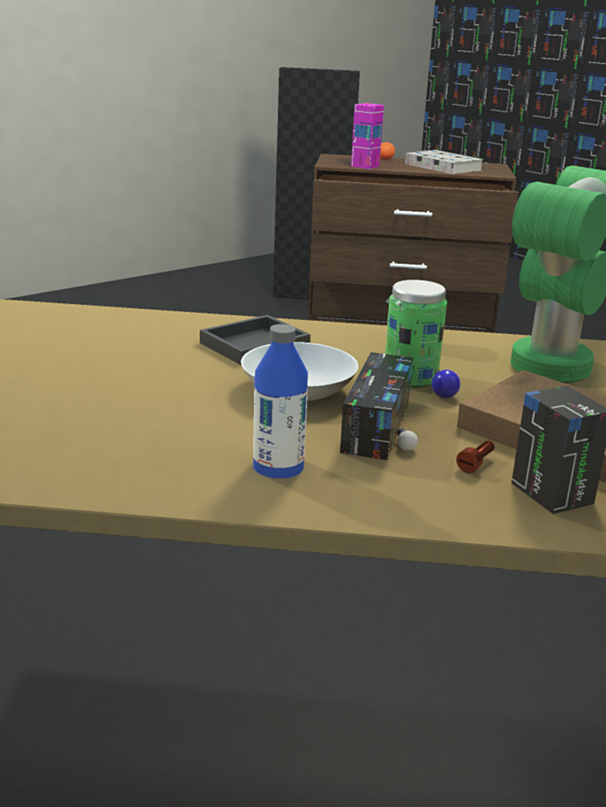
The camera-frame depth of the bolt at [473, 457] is 1.10 metres.
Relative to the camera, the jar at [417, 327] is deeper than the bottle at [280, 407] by 0.27 metres.
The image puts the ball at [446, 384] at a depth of 1.30 metres.
